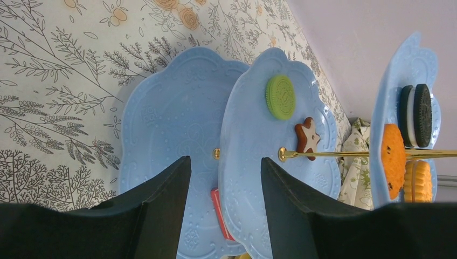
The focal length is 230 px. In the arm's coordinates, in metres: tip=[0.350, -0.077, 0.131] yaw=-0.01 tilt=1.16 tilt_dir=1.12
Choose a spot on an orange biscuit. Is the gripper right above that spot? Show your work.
Orange biscuit: pixel (392, 147)
Going straight down, the gripper lands at: (148, 159)
Offset right in the picture ~ 0.052 m
Offset up in the picture ~ 0.009 m
Picture right, in the arm's axes = (cos(yaw), sin(yaw)) = (cos(-0.01), sin(-0.01)) = (1.000, -0.010)
Picture up, in the arm's axes = (-sin(yaw), cos(yaw)) = (0.010, 1.000)
Move = offset right * picture right + offset up * picture up = 0.052 * (1.000, -0.010) + 0.009 * (0.010, 1.000) = (0.052, 0.008) m
Target = tip + move = (0.350, -0.077) + (0.052, 0.008) = (0.402, -0.069) m
Length of the move = sqrt(0.052**2 + 0.008**2) = 0.053 m
Lined up (within 0.02 m)? 0.053 >= 0.02, so no
